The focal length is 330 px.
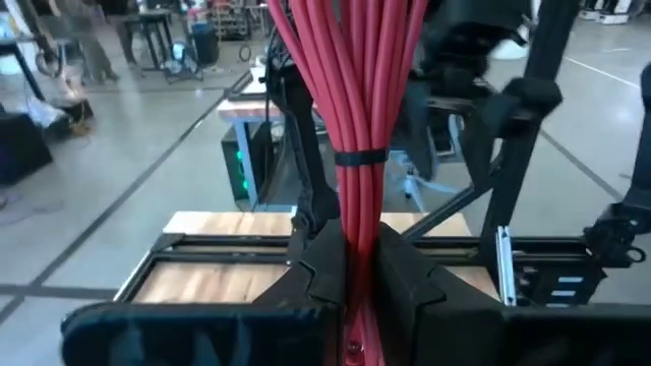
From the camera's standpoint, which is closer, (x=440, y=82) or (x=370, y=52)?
(x=370, y=52)

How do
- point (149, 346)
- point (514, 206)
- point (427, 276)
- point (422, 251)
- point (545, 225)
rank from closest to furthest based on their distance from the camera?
point (149, 346), point (427, 276), point (514, 206), point (422, 251), point (545, 225)

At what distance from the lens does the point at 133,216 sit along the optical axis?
2.379 m

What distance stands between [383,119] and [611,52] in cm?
603.3

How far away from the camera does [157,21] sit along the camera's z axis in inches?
196.98

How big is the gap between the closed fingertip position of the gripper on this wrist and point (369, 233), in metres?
0.022

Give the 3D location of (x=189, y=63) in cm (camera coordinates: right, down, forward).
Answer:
(-221.0, -195.8, 524.7)

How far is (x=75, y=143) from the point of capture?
3.465m

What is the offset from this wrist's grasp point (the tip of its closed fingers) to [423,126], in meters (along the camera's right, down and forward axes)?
(0.064, -0.065, 0.146)

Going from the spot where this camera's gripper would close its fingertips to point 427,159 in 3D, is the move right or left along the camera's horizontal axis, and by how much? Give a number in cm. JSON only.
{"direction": "right", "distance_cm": 6.6}

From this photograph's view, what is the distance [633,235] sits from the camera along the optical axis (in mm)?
628

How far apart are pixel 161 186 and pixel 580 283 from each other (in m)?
2.782

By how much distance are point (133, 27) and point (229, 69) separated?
1.516 meters

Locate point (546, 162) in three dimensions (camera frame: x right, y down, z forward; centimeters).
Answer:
(180.9, -19.5, 269.9)

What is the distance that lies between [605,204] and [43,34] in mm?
5529

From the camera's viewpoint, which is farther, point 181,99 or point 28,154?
point 181,99

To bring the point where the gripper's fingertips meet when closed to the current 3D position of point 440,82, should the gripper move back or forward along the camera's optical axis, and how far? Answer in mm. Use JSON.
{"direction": "forward", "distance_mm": 172}

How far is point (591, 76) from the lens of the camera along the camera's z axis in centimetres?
421.9

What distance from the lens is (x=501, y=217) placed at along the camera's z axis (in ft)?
2.051

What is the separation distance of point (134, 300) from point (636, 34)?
7.077 metres

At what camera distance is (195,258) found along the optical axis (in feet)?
2.444

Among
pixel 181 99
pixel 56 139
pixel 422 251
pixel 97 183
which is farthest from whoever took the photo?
pixel 181 99

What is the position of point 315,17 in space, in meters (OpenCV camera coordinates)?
(-0.003, -0.038, 0.075)

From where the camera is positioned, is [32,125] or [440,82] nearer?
[440,82]

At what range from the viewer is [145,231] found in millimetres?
2224

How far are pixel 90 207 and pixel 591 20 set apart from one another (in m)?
7.265

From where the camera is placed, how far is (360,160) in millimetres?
84
